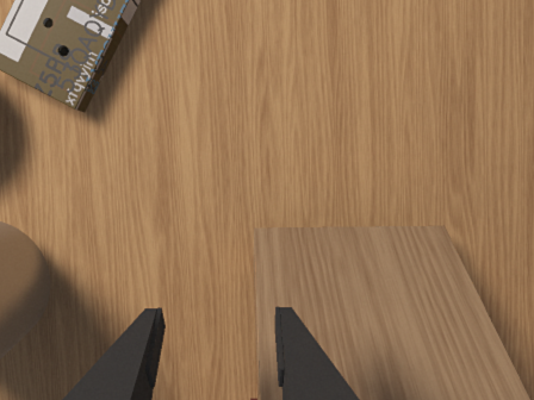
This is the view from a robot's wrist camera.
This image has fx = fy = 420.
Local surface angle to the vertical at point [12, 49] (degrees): 90
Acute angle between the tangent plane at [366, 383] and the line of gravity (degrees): 38
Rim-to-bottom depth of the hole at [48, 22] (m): 0.004
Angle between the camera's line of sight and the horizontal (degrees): 84
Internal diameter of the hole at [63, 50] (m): 0.006
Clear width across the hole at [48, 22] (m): 0.006
